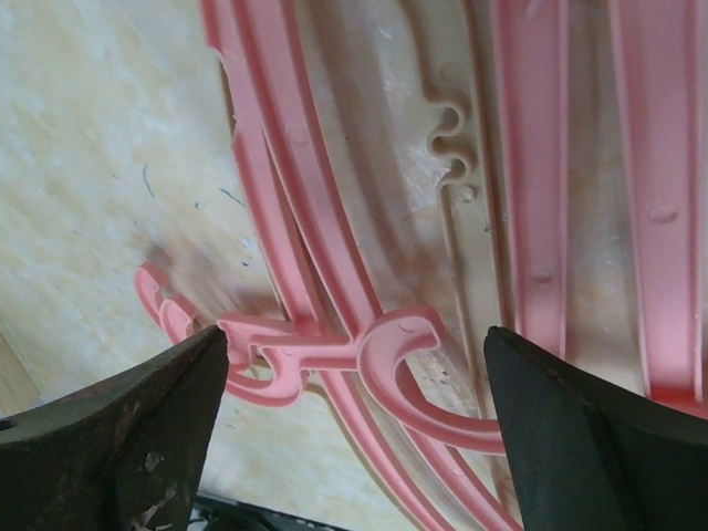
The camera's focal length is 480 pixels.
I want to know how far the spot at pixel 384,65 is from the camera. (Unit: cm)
It's about 13.2 centimetres away.
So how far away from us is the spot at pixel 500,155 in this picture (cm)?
That's 13.0 centimetres.
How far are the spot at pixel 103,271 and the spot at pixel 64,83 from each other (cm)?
approx 14.3 centimetres
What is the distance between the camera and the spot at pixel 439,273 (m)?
Roughly 0.175 metres.
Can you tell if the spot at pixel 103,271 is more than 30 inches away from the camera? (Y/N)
N
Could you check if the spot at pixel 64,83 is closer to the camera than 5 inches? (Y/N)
N
